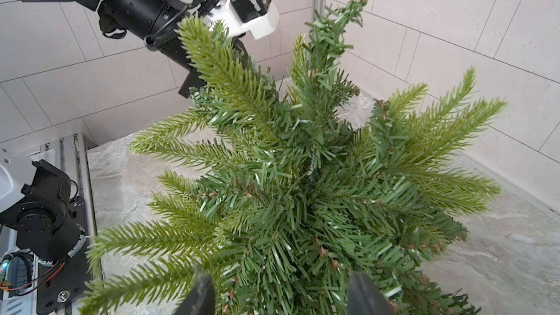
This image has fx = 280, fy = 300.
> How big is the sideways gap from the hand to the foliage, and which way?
right: 2.5 centimetres
